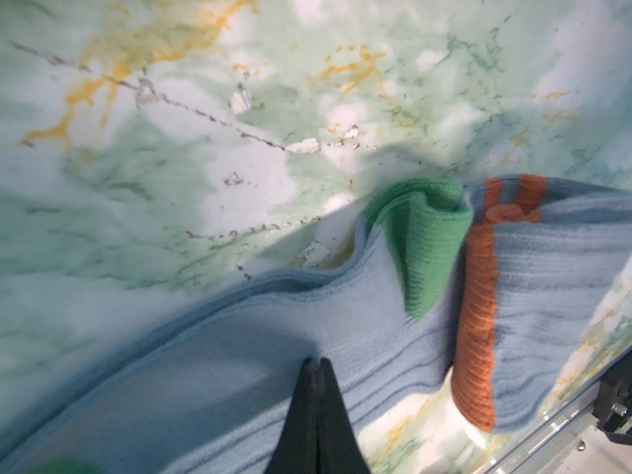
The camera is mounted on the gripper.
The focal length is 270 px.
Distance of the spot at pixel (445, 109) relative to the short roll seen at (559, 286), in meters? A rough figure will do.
0.07 m.
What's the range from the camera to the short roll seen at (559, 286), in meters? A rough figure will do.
0.09 m.
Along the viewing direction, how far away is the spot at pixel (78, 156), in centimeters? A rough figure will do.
6 cm.
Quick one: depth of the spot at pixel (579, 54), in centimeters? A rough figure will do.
12 cm.
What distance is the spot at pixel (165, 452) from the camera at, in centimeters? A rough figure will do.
9 cm.
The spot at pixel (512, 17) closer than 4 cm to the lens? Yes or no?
No.
